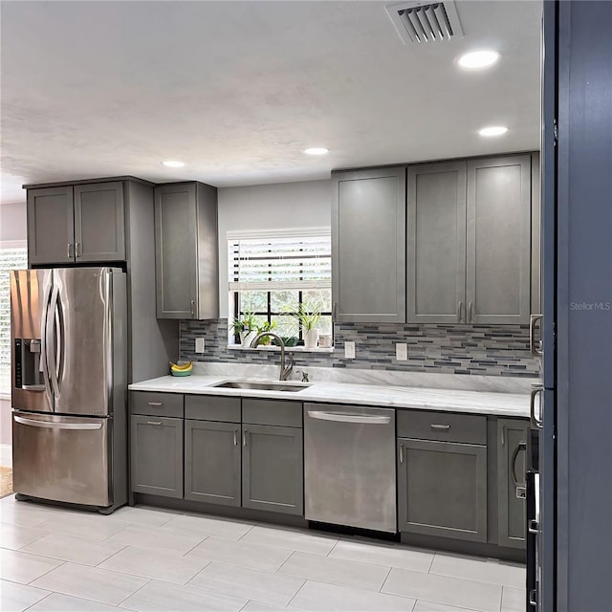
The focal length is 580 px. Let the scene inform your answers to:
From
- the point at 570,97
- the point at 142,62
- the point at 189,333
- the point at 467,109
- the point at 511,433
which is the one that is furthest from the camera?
the point at 189,333

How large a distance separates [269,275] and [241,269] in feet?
0.83

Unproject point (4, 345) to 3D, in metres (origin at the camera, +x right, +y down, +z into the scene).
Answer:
(-2.96, 0.39, 5.67)

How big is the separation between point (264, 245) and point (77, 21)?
2.85 m

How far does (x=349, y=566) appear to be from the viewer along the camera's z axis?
10.7ft

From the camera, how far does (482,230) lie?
3643 mm

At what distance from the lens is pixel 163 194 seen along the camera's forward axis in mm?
4477

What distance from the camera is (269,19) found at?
1835mm

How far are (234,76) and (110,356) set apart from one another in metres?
2.48

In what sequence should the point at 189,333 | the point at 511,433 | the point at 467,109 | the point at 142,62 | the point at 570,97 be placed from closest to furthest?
the point at 570,97 < the point at 142,62 < the point at 467,109 < the point at 511,433 < the point at 189,333

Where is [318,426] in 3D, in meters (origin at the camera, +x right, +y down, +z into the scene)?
(0.08, 0.77, 3.71)

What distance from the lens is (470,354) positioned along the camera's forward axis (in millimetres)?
3994

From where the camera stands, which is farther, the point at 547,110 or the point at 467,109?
the point at 467,109

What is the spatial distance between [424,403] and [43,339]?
2.74m

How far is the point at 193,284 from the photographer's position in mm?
4418

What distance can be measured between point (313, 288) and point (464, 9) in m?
2.86

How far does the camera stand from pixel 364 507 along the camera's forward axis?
11.8ft

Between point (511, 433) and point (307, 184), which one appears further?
point (307, 184)

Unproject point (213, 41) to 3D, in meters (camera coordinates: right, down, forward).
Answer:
(-0.32, -0.91, 2.00)

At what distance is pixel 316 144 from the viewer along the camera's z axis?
336cm

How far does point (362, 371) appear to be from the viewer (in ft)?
14.0

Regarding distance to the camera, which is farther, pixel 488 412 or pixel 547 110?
pixel 488 412

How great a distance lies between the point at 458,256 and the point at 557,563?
9.63 ft
